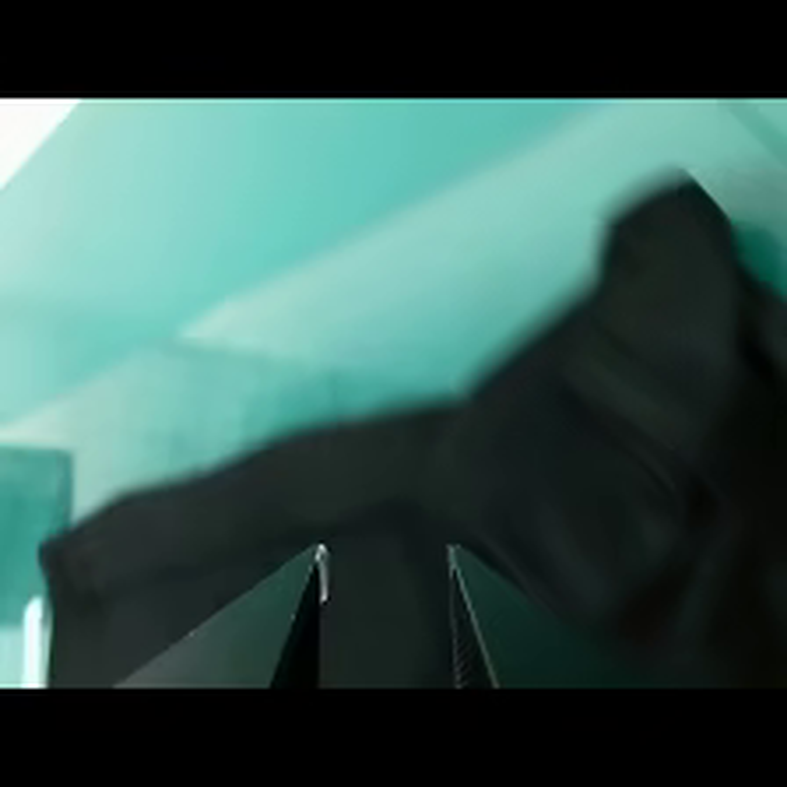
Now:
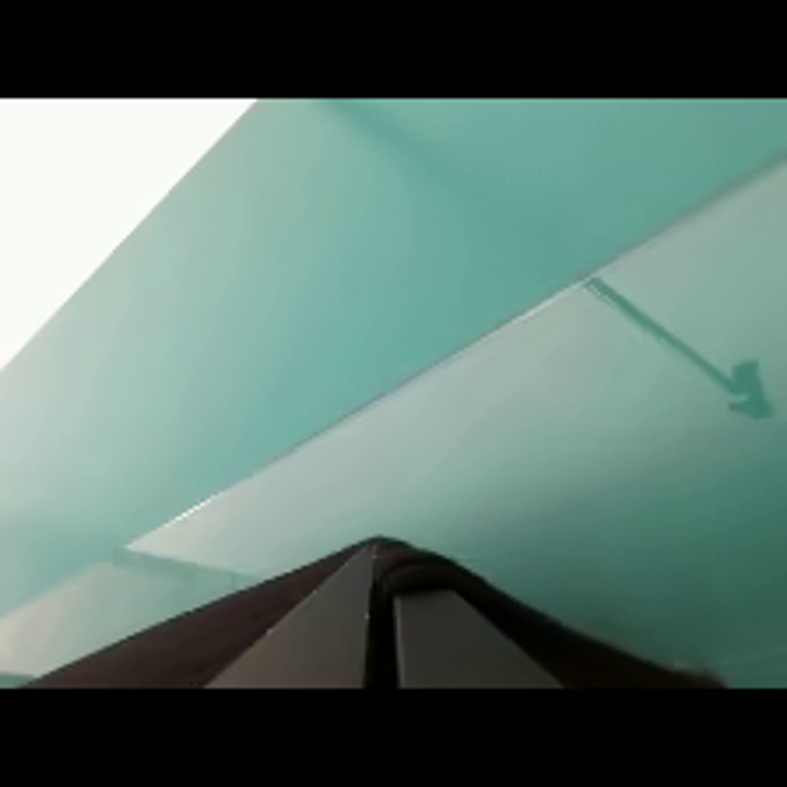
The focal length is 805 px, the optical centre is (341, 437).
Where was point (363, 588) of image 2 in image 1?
on the gripper
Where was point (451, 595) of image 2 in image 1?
on the gripper
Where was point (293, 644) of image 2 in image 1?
on the gripper
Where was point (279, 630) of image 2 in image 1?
on the gripper
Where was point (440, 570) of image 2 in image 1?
on the gripper
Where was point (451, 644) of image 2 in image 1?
on the gripper
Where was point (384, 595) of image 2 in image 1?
on the gripper
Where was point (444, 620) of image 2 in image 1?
on the gripper
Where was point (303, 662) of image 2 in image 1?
on the gripper
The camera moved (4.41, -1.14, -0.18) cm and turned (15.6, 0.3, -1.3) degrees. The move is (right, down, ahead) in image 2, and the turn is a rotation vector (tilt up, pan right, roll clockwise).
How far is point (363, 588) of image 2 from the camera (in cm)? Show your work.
In image 1: it moves with the camera, so can't triangulate
Depth by eye ≈ 13.9 cm
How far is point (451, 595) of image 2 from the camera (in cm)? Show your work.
In image 1: it moves with the camera, so can't triangulate
Depth by eye ≈ 13.6 cm
